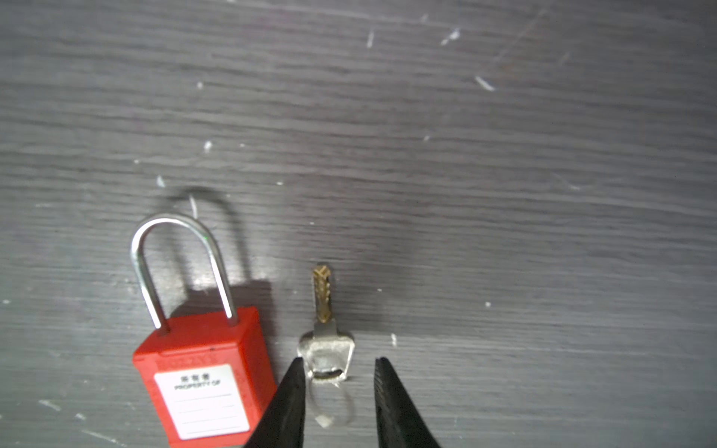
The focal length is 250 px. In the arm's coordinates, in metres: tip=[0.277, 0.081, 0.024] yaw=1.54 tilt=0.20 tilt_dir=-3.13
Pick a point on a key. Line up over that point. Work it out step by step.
Key: at (327, 347)
Going straight down, the gripper lands at: (339, 340)
Offset right in the picture ≈ -0.005 m
Offset up in the picture ≈ -0.003 m
Picture right, in the arm's axes = (cos(yaw), sin(yaw)) = (cos(1.54), sin(1.54)) = (0.031, 1.000)
Picture up, in the arm's axes = (-sin(yaw), cos(yaw)) = (-1.000, 0.031)
Move = offset right × picture right + offset up × picture up = -0.005 × (0.031, 1.000) + (-0.003) × (-1.000, 0.031) = (0.003, -0.005) m
New position = tip + move = (0.277, 0.081) + (0.003, -0.005) = (0.280, 0.076) m
Distance to move = √(0.003² + (-0.005)²) = 0.006 m
Lined up before the move (within 0.02 m)? 0.006 < 0.02, so yes
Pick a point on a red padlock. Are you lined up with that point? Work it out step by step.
Red padlock: at (200, 361)
Going straight down, the gripper lands at: (339, 340)
Offset right in the picture ≈ -0.048 m
Offset up in the picture ≈ 0.008 m, after correcting for the viewing angle (in raw pixels, the point is below the landing spot)
Picture right, in the arm's axes = (cos(yaw), sin(yaw)) = (cos(1.54), sin(1.54)) = (0.031, 1.000)
Picture up, in the arm's axes = (-sin(yaw), cos(yaw)) = (-1.000, 0.031)
Move = offset right × picture right + offset up × picture up = -0.048 × (0.031, 1.000) + 0.008 × (-1.000, 0.031) = (-0.009, -0.048) m
New position = tip + move = (0.277, 0.081) + (-0.009, -0.048) = (0.268, 0.033) m
Distance to move = √((-0.009)² + (-0.048)²) = 0.049 m
Lined up (within 0.02 m)? 0.049 ≥ 0.02, so no
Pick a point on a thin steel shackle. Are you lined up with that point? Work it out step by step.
Thin steel shackle: at (165, 218)
Going straight down, the gripper lands at: (339, 340)
Offset right in the picture ≈ -0.060 m
Offset up in the picture ≈ 0.053 m
Picture right, in the arm's axes = (cos(yaw), sin(yaw)) = (cos(1.54), sin(1.54)) = (0.031, 1.000)
Picture up, in the arm's axes = (-sin(yaw), cos(yaw)) = (-1.000, 0.031)
Move = offset right × picture right + offset up × picture up = -0.060 × (0.031, 1.000) + 0.053 × (-1.000, 0.031) = (-0.055, -0.058) m
New position = tip + move = (0.277, 0.081) + (-0.055, -0.058) = (0.222, 0.023) m
Distance to move = √((-0.055)² + (-0.058)²) = 0.080 m
Lined up (within 0.02 m)? 0.080 ≥ 0.02, so no
